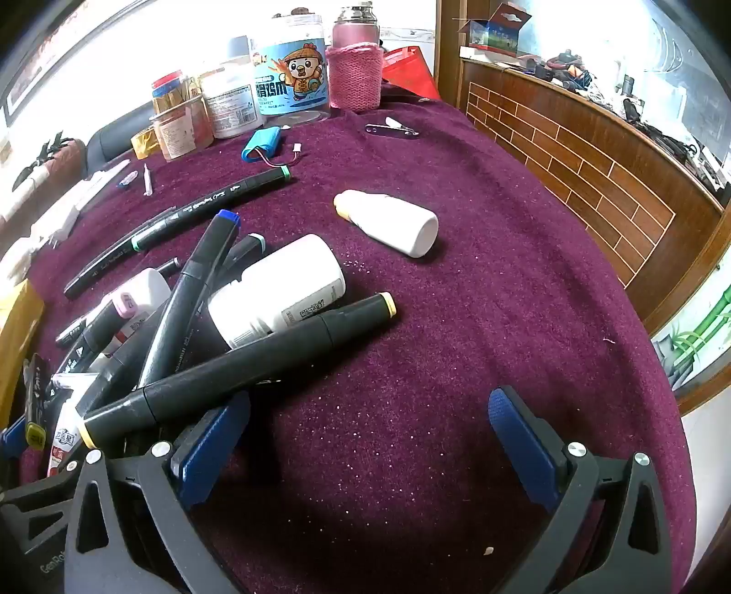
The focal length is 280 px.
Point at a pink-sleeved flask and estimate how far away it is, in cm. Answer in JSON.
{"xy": [357, 68], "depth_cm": 27.2}
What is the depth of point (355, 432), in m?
0.104
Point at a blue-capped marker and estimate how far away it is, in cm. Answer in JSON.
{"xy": [191, 292], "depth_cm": 10.1}
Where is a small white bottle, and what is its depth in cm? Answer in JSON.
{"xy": [388, 224], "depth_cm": 14.6}
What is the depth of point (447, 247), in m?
0.164
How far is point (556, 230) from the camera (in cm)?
16.6
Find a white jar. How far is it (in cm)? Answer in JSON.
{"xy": [283, 288], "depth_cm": 11.2}
